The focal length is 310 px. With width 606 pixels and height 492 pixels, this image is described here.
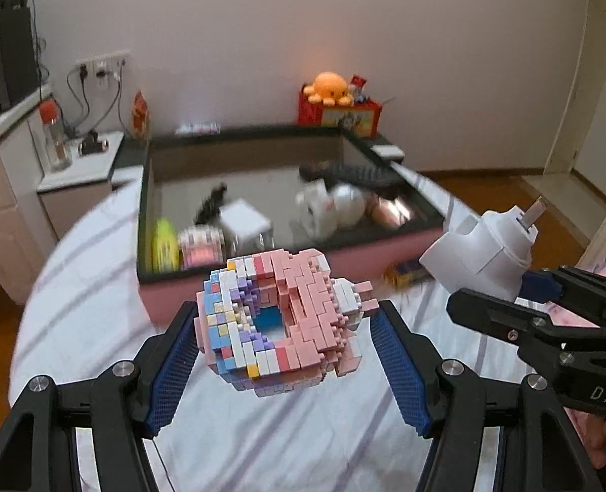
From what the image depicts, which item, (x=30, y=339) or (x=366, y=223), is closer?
(x=30, y=339)

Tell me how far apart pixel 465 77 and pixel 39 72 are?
7.217ft

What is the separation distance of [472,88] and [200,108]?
1.613 metres

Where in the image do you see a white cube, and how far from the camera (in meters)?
(244,221), 0.295 meters

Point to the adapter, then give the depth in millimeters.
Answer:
[479, 251], 135 millimeters

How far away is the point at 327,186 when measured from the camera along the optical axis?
1.236ft

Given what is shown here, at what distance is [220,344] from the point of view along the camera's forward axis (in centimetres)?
9.2

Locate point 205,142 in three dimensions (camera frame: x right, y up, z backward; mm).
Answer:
(-126, 133, -376)

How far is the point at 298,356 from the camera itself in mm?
91

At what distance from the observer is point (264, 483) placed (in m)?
0.152

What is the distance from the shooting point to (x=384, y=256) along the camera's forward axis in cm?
28.0

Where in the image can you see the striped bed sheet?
(292, 458)

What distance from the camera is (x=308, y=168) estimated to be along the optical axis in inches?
15.69

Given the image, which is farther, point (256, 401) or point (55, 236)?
point (55, 236)

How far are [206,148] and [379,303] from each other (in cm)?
34.1

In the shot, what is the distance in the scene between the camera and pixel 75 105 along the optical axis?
94.2cm

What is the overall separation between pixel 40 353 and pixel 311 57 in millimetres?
1399

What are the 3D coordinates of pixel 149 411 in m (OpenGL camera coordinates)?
(-0.038, -0.043, -0.064)

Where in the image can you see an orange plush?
(330, 87)

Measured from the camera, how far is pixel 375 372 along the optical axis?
22.1 centimetres

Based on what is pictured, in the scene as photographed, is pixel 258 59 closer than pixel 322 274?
No
